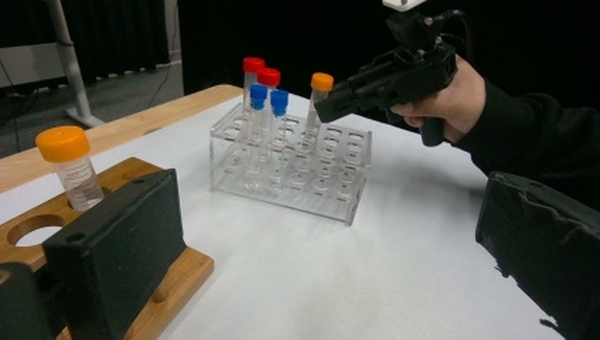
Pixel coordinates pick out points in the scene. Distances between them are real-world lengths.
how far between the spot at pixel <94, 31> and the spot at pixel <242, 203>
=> 216.4 cm
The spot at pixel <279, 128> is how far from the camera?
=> 32.0 cm
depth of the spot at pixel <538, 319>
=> 25.1 cm
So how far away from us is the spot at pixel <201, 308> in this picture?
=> 22.0 cm
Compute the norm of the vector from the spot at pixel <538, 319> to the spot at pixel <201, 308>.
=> 27.0 cm
